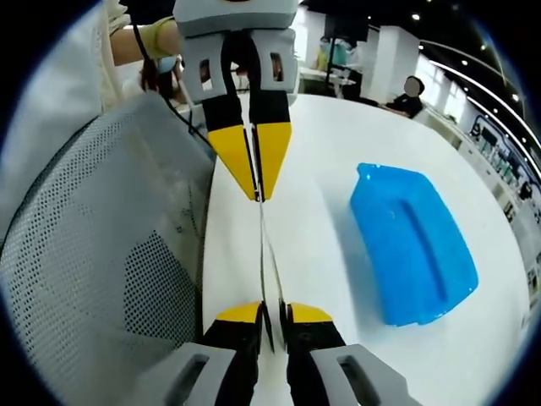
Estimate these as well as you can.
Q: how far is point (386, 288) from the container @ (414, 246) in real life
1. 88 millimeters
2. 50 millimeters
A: 1.
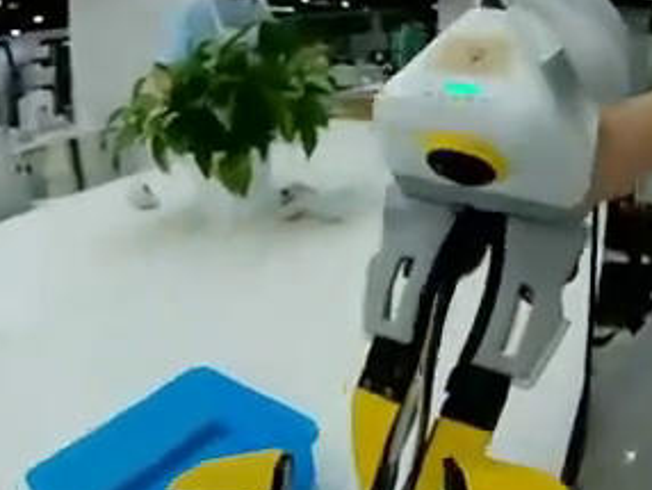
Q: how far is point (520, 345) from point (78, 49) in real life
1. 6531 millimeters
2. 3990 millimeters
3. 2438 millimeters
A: 2.
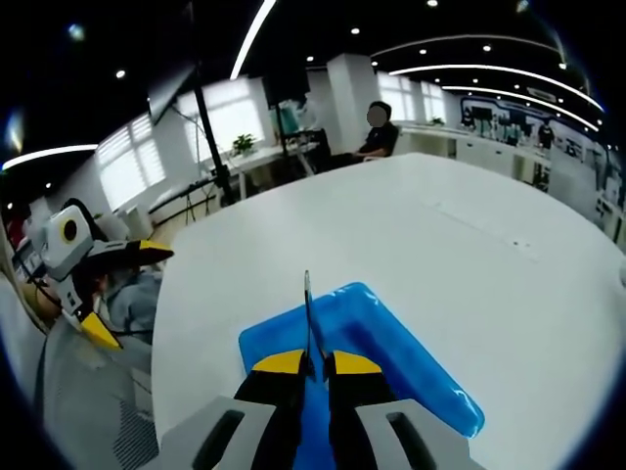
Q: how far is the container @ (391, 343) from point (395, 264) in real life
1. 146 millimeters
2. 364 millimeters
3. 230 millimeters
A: 1.
